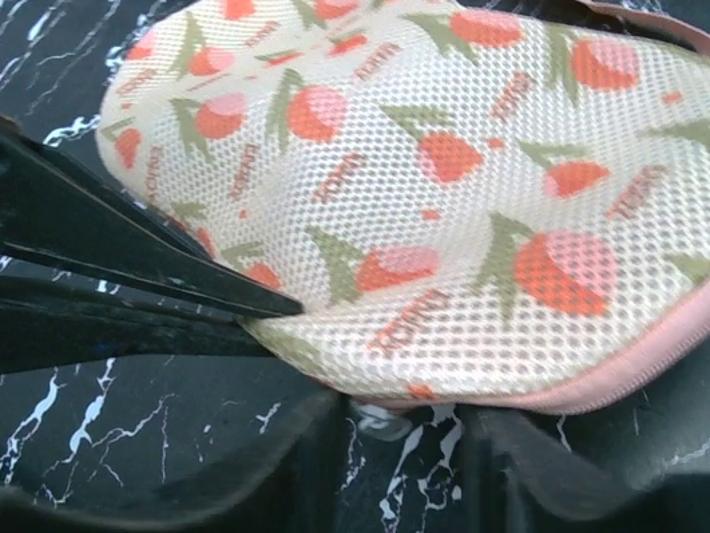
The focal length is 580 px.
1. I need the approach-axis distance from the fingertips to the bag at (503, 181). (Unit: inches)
Still 2.2 in.
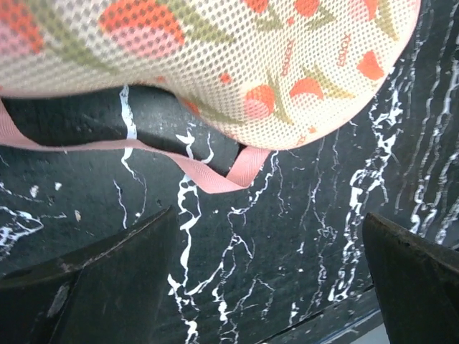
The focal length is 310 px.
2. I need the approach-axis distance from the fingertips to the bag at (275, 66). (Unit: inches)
Still 3.2 in.
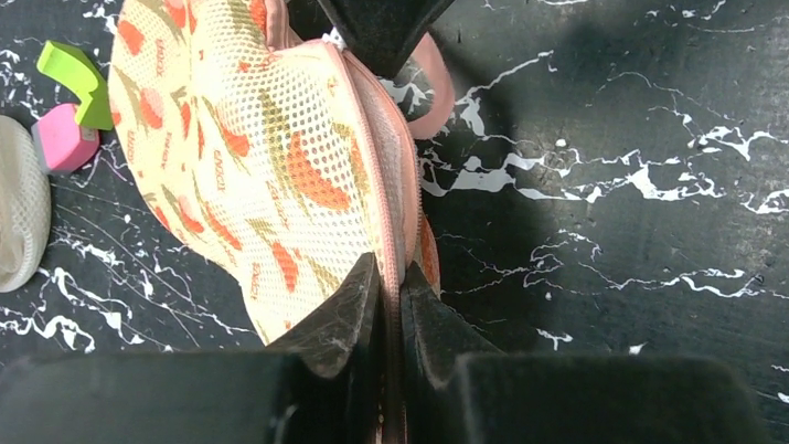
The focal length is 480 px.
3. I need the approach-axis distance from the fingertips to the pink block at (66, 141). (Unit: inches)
Still 7.3 in.
